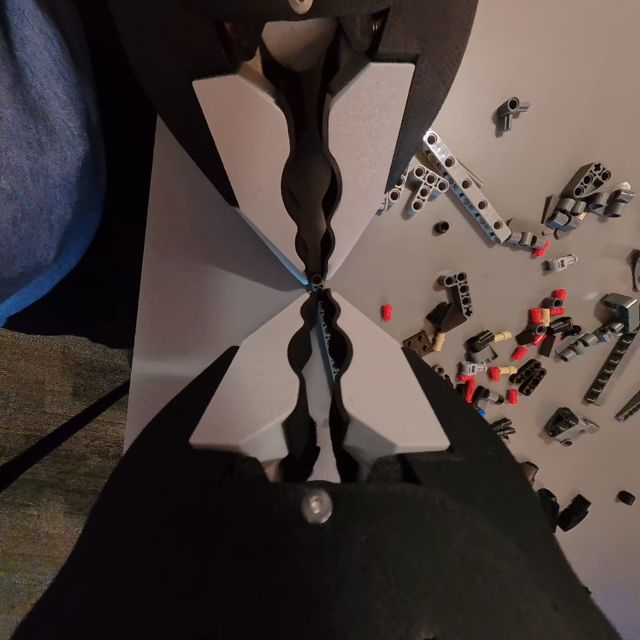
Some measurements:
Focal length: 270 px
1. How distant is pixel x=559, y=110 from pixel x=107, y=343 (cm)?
Approx. 44.2 cm
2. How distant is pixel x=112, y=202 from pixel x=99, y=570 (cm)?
Approx. 27.6 cm
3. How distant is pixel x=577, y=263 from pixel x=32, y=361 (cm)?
Approx. 133.9 cm
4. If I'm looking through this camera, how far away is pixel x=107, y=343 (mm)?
Approx. 309 mm
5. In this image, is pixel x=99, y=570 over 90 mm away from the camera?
No
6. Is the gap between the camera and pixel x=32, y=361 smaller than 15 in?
No
